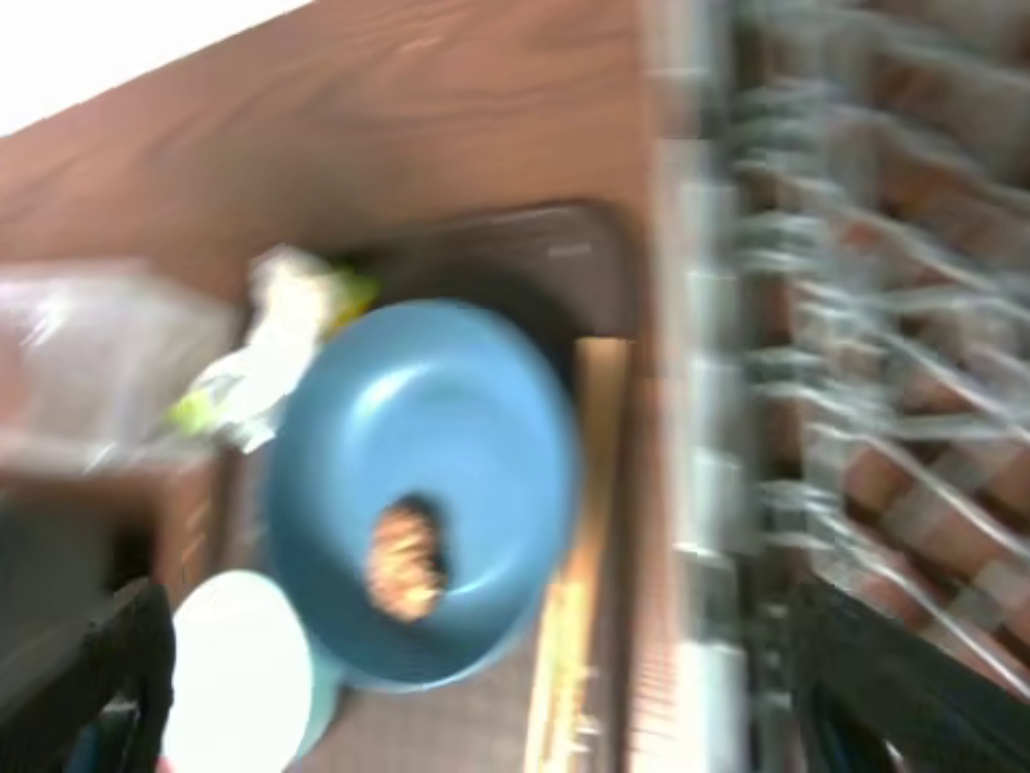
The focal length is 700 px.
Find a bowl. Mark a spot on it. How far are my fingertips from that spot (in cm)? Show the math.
Where the fingertips would meet: pixel (483, 638), depth ≈ 9.5 cm
Bowl: pixel (428, 419), depth ≈ 41.8 cm
Forward = object depth − fingertip depth = 41.8 − 9.5 = 32.3 cm
Right of the fingertips ≈ -3.4 cm
Down from the fingertips ≈ -1.3 cm
Straight-line distance = √(forward² + right² + down²) = √(32.3² + (-3.4)² + (-1.3)²) = 32.5 cm
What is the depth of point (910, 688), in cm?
7.5
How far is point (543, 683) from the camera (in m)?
0.355
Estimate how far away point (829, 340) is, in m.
0.310
